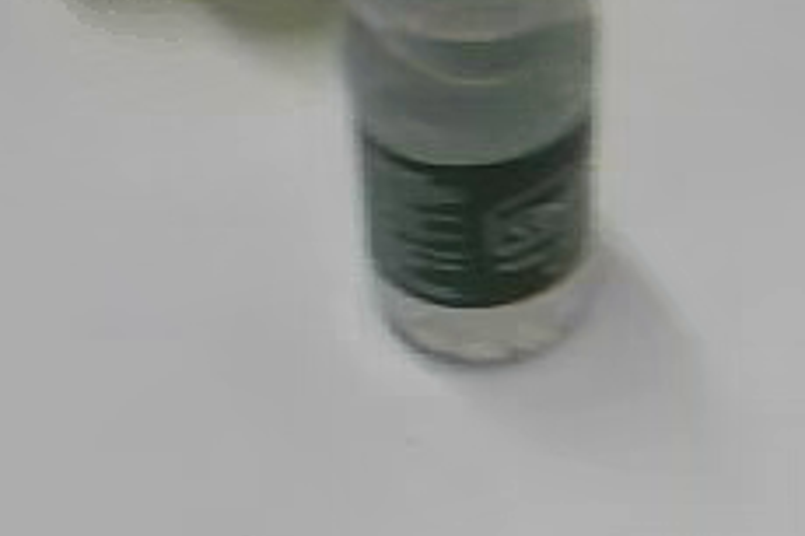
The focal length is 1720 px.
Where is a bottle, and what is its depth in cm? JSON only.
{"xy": [470, 36], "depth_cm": 35.8}
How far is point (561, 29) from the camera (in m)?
0.367
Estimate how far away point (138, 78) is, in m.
0.497
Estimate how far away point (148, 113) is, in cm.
48.9
